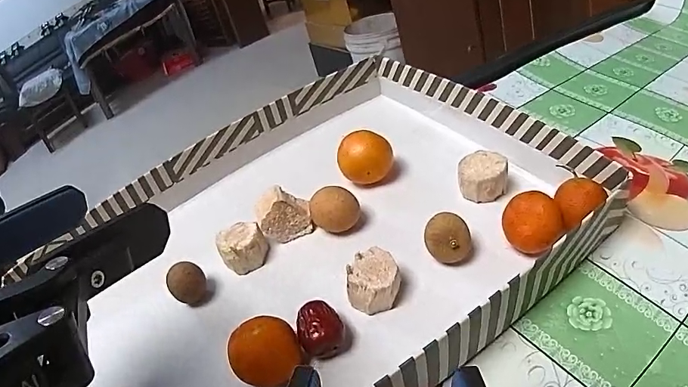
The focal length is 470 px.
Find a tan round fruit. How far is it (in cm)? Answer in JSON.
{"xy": [447, 236], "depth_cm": 22.6}
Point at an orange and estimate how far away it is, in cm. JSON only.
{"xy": [262, 348], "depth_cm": 19.2}
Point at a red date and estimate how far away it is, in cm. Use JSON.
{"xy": [321, 332], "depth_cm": 20.4}
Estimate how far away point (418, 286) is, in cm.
23.2
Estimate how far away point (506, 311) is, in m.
0.19
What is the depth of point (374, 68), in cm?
35.0
